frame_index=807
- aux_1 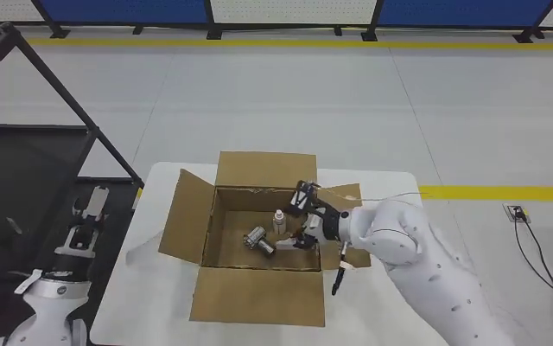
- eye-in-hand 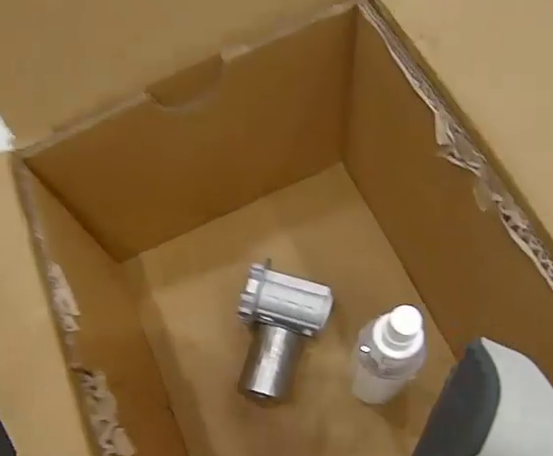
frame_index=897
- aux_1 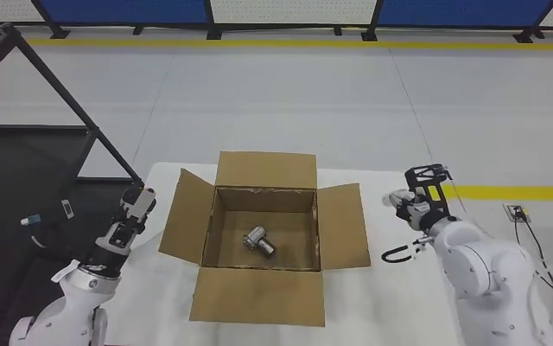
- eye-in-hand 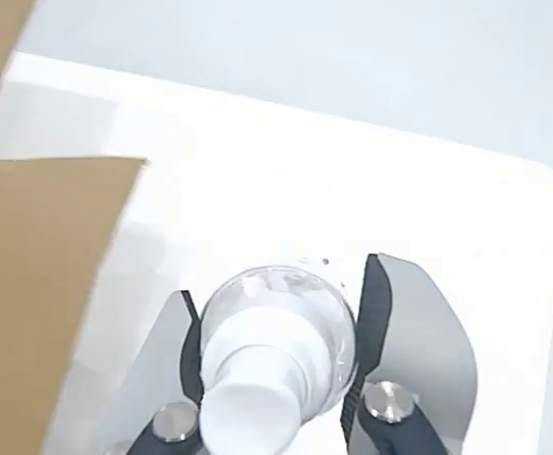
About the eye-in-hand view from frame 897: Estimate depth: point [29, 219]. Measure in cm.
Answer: ~22.4 cm
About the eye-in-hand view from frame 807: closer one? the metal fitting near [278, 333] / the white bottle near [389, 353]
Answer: the white bottle
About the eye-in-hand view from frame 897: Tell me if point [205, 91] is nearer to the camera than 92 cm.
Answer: yep
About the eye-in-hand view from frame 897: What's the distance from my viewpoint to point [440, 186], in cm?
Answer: ~43.2 cm
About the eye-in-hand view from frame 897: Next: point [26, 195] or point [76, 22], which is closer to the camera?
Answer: point [26, 195]
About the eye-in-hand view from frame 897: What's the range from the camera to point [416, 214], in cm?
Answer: ~42.4 cm
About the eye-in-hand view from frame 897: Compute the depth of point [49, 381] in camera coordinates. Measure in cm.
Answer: ~18.5 cm
